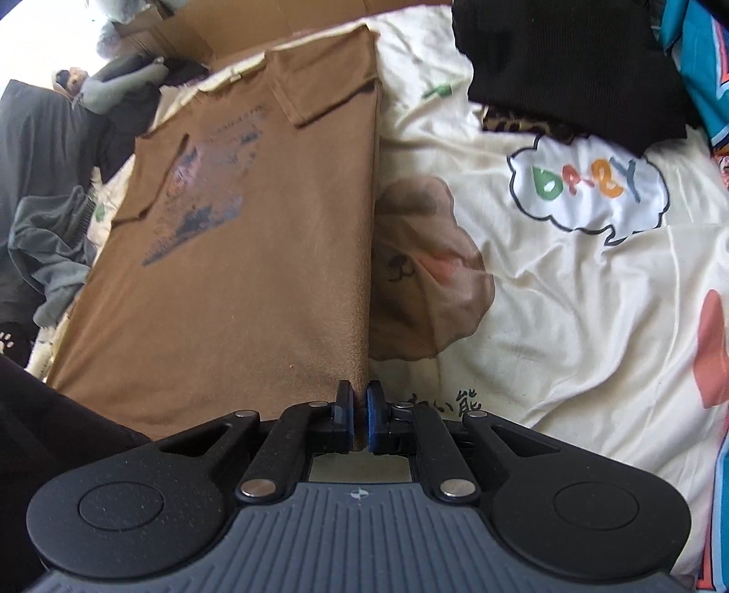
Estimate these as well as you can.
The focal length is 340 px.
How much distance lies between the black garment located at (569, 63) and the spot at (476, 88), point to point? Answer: Roughly 11.5 cm in a straight line.
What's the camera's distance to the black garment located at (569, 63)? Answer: Looks like 22.1 cm.
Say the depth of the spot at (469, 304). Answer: The depth is 25.6 cm.
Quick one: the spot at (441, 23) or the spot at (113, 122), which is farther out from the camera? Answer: The spot at (113, 122) lies farther out.
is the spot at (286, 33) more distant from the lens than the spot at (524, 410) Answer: Yes
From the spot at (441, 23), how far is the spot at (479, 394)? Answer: About 53.5 cm apart.
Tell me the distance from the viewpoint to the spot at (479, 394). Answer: Estimated at 24.1 cm.
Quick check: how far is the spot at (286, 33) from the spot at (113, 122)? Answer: Around 49.4 cm, point to point.
